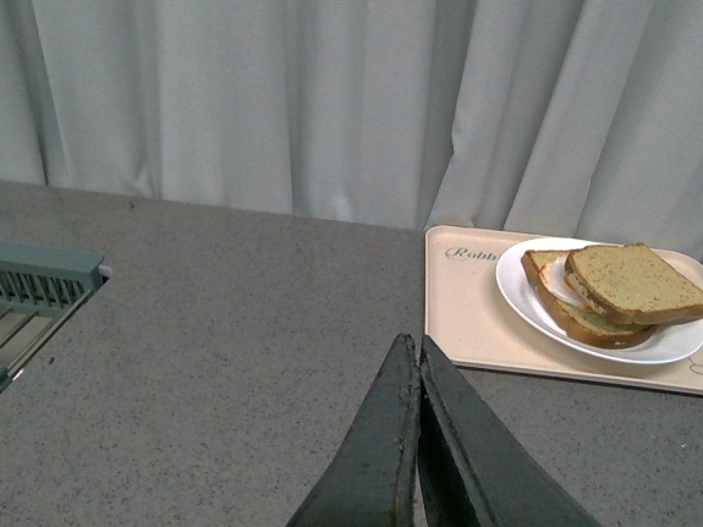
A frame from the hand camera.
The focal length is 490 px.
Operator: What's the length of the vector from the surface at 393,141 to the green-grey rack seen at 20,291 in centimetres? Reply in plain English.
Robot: The distance of the surface at 393,141 from the green-grey rack seen at 20,291 is about 50.9 cm.
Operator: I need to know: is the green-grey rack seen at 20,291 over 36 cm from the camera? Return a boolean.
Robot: true
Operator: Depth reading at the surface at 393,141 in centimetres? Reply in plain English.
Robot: The depth of the surface at 393,141 is 63.6 cm.
